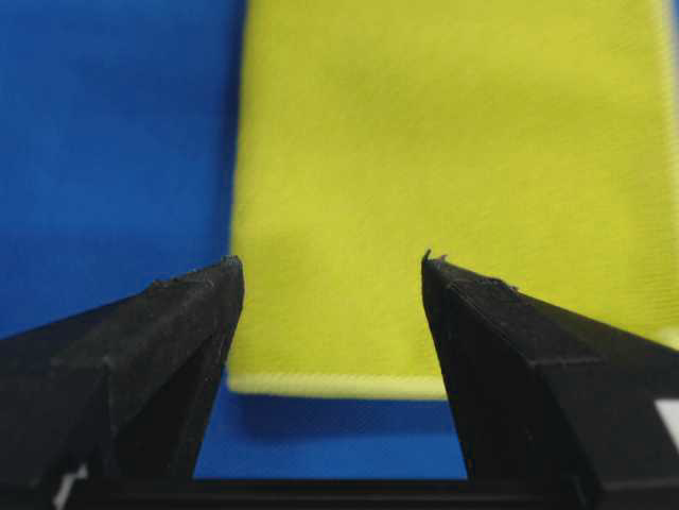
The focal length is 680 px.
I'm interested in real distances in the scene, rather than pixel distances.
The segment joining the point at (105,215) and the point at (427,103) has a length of 10.8 centimeters.
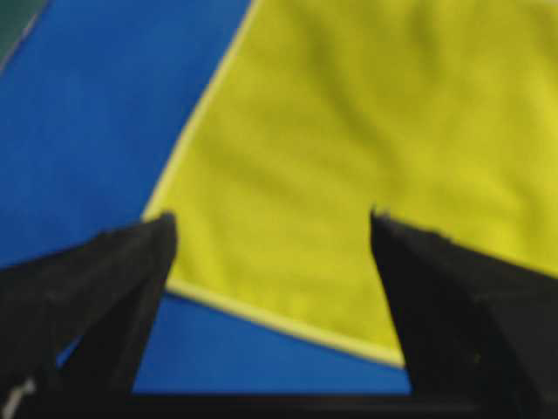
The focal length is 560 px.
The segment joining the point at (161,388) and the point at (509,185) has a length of 21.5 centimeters.
